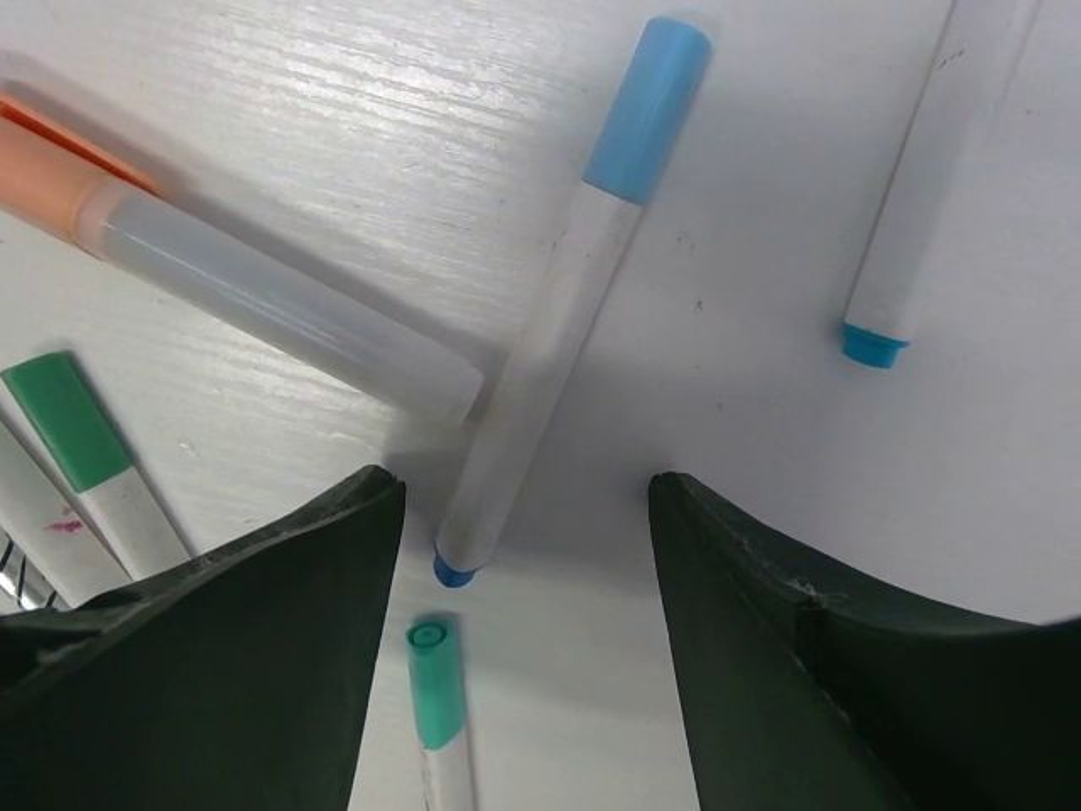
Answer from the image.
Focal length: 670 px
depth check: the orange highlighter located at (61, 185) vs the teal cap located at (433, 637), which is farther Answer: The teal cap.
Calculate the distance from the orange highlighter located at (61, 185) to the light-blue cap located at (651, 105). Say it as you would aloud. Answer: Eleven centimetres.
The light-blue cap located at (651, 105) — depth? Say it as you would aloud. Answer: Twelve centimetres.
